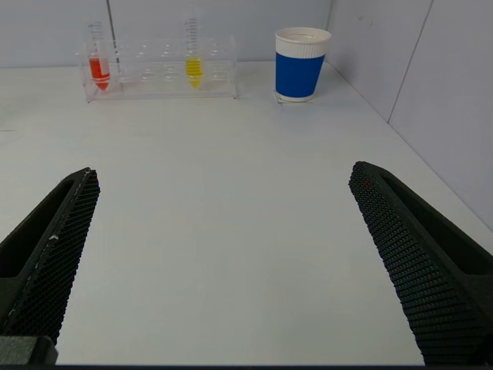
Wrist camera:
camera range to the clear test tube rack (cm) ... 51.2
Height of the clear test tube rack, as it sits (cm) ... 5.1
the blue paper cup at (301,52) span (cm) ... 11.0
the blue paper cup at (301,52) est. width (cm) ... 6.4
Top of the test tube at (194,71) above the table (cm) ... 8.0
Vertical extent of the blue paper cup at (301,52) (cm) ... 9.0
